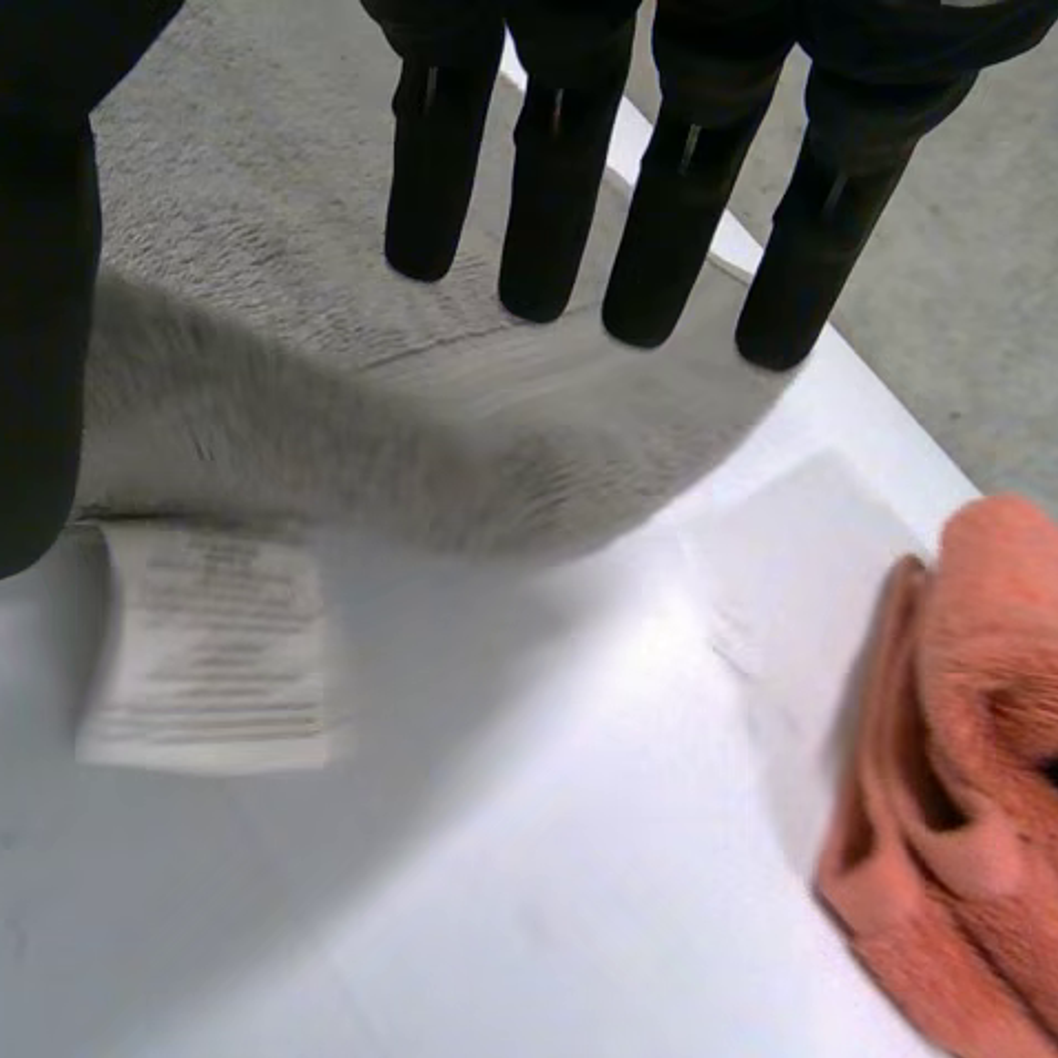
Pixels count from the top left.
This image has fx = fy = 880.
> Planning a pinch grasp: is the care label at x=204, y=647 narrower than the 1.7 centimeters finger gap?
No
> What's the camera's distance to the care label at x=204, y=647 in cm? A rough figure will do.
Roughly 16 centimeters
